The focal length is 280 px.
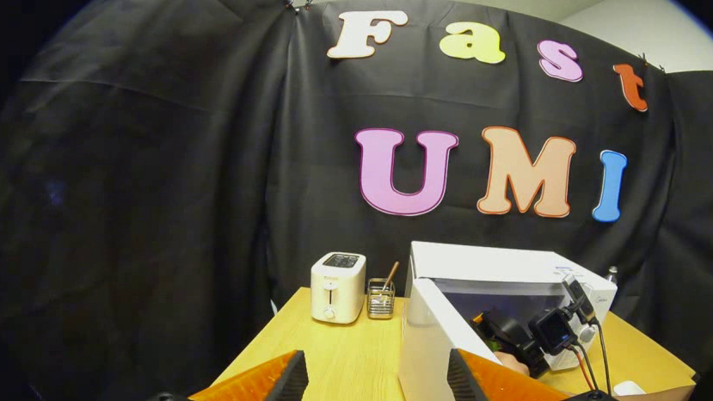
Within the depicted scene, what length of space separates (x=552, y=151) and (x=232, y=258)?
1.060 meters

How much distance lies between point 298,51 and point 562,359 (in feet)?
4.157

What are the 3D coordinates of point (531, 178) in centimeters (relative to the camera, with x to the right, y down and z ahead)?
(54.6, -9.6, 74.3)

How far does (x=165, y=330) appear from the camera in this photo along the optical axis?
439 millimetres

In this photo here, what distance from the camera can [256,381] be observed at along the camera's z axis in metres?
0.093

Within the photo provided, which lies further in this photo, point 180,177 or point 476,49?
point 476,49

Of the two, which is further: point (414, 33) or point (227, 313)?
point (414, 33)

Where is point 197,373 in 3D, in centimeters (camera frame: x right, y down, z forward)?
(-43.3, 48.4, 48.6)

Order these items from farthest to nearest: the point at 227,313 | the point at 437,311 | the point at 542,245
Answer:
the point at 542,245 > the point at 227,313 > the point at 437,311

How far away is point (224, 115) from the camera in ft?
2.090

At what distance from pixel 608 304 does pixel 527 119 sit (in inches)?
26.70

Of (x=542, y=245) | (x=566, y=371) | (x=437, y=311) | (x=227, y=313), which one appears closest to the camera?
(x=437, y=311)

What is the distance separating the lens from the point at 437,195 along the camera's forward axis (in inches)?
31.84

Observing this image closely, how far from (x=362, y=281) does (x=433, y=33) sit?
0.974 m

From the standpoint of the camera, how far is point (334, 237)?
34.27 inches

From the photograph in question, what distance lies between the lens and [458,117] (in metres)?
0.785

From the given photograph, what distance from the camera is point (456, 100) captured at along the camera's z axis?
0.784m

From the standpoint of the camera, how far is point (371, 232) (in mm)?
848

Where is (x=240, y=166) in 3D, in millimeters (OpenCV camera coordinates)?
(-335, -118, 742)

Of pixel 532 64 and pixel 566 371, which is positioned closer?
pixel 566 371

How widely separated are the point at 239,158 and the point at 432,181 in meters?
0.572

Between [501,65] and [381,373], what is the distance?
106.8 centimetres

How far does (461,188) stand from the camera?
791 mm
